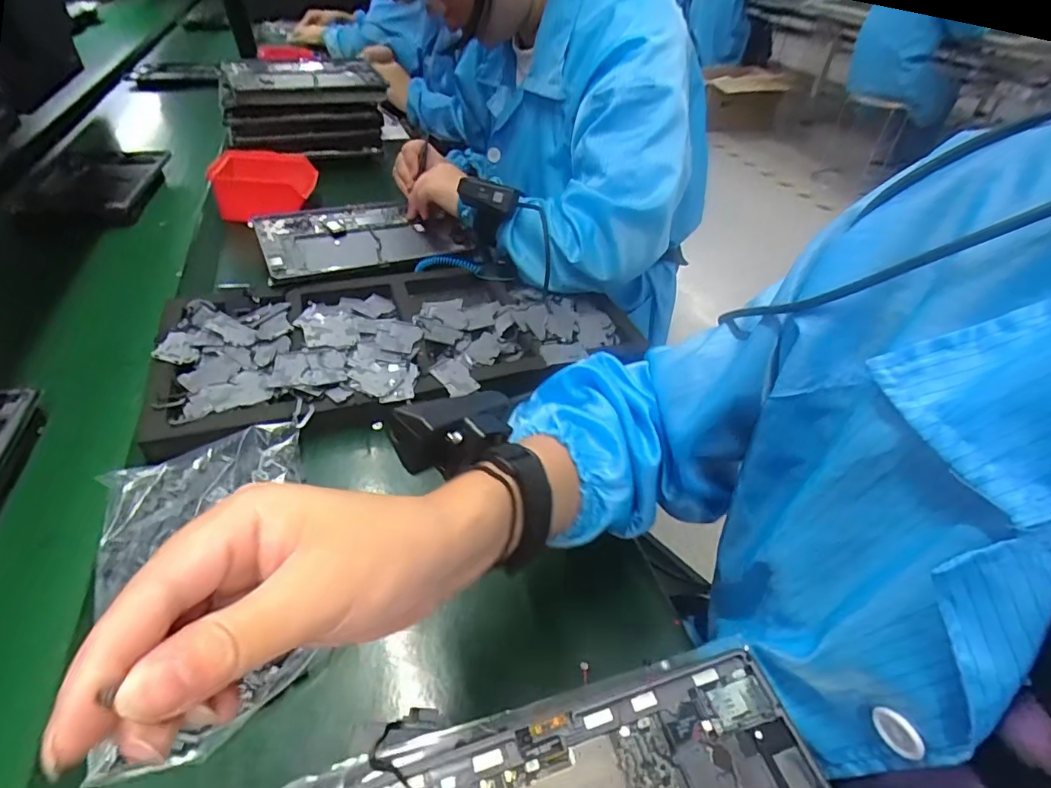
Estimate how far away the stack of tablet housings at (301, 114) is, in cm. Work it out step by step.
Endpoints: (218, 91), (386, 96)
Actual span ~ 29.7 cm
Apparent span = sqrt((386 - 218)**2 + (96 - 91)**2) = 168 px
Focal length ~ 520 px
Depth = focal length * actual span / apparent span = 520 * 29.7 / 168 = 91.9 cm
